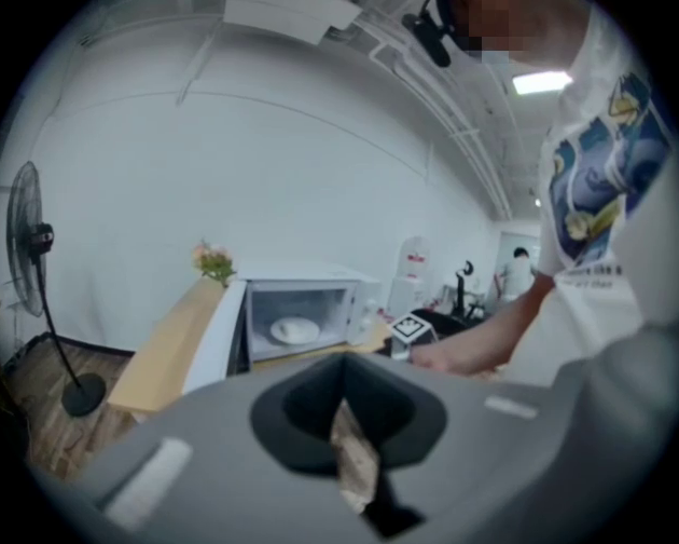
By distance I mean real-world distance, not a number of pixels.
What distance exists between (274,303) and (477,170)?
10.113ft

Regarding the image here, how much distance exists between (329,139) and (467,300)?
2.622 meters

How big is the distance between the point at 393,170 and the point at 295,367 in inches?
71.99

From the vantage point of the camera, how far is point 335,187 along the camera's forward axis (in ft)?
3.962

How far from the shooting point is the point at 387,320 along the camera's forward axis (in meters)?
1.333

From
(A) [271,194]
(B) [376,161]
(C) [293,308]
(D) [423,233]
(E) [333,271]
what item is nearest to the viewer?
(E) [333,271]

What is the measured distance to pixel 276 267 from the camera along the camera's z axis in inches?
18.80

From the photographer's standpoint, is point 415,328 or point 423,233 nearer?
point 415,328

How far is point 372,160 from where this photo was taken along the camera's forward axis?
1.309m

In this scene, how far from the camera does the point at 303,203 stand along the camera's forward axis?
1.122 meters

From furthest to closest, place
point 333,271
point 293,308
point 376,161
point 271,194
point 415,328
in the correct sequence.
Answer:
point 376,161 > point 271,194 > point 293,308 > point 333,271 > point 415,328

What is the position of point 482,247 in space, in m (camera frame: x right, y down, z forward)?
(3.275, -0.555, 3.007)

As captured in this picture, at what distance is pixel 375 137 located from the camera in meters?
1.276

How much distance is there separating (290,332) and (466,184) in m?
3.422

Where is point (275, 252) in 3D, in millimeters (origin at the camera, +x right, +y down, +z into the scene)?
(-451, -140, 1095)

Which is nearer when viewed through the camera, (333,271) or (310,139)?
(333,271)

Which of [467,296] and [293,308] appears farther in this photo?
[467,296]

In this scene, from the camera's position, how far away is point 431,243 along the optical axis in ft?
6.332

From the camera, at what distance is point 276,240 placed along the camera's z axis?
108.4 centimetres

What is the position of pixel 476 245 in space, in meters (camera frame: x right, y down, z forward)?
(2.882, -0.553, 2.797)

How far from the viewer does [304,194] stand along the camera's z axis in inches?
43.78

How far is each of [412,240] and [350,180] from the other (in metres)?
0.847

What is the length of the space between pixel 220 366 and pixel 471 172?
3950mm
